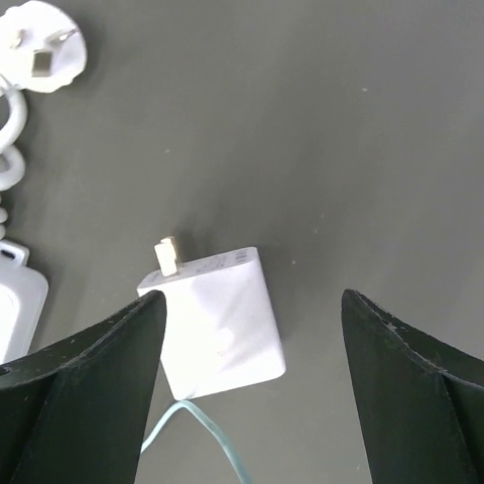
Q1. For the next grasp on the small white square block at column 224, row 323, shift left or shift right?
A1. Pretty sure it's left.

